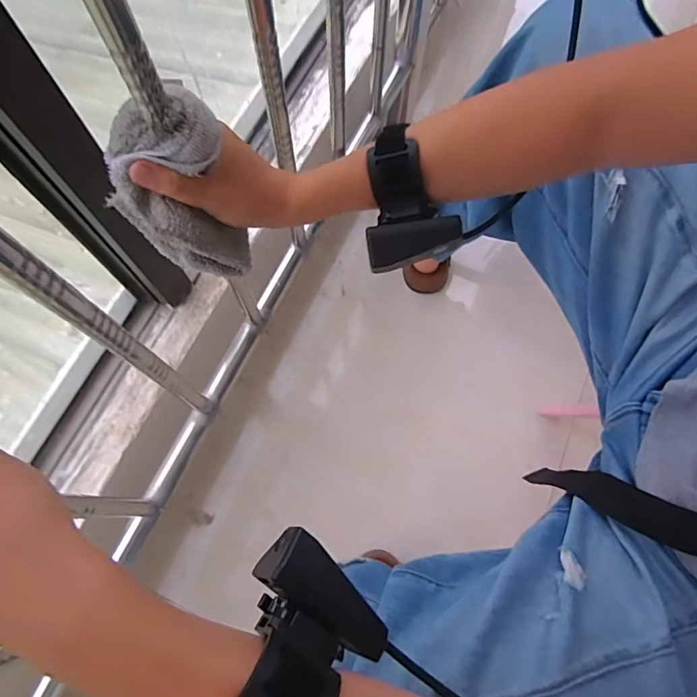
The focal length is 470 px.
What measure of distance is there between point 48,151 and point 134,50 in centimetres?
14.4

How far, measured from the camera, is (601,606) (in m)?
0.323

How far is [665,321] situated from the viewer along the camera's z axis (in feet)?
1.393

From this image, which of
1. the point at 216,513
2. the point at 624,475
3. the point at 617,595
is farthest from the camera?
the point at 216,513

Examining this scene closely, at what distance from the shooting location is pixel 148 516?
0.488 meters

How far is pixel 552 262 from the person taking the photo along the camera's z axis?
518 mm

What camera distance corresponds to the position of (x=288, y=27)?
1.380m

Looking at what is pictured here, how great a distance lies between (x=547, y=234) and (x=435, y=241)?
225mm

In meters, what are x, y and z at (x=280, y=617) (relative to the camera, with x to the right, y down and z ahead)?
(-0.031, 0.122, 0.212)

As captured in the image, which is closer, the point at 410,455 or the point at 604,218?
the point at 604,218

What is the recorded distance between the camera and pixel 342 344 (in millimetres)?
808

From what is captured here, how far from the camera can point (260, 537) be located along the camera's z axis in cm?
70.7

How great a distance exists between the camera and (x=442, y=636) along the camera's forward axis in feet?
0.981

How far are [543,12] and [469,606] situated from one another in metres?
0.520

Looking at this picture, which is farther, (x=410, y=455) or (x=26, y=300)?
(x=26, y=300)

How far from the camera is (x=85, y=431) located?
54.1cm

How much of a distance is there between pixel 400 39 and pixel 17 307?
0.914 meters

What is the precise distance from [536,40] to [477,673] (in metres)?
0.524

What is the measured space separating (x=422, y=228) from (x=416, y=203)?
19 millimetres

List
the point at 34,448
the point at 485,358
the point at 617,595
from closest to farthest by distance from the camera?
the point at 617,595 < the point at 34,448 < the point at 485,358

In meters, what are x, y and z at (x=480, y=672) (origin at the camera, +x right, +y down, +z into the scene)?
(0.075, 0.183, 0.263)

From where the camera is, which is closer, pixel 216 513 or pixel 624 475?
pixel 624 475

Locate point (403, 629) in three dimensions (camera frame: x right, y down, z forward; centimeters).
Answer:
(3.7, 19.0, 31.4)
